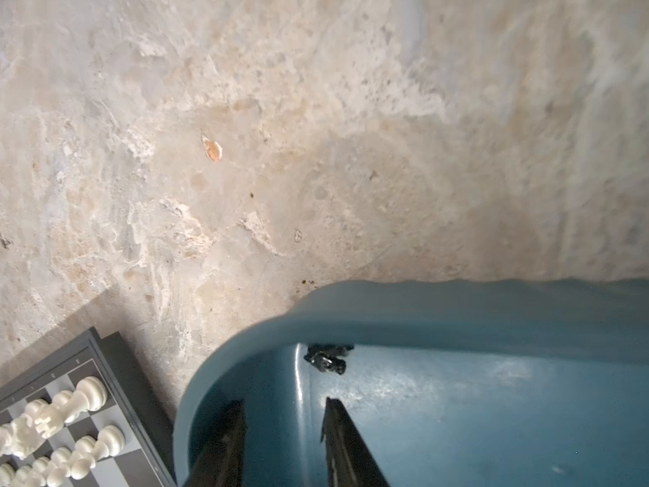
Question: Image-frame direction for moving the pawn located at column 91, row 451 into line with the gripper: left or right?
Answer: Right.

Question: Gripper needs to line up with the board located at column 136, row 468. Right or left?
Answer: Left.

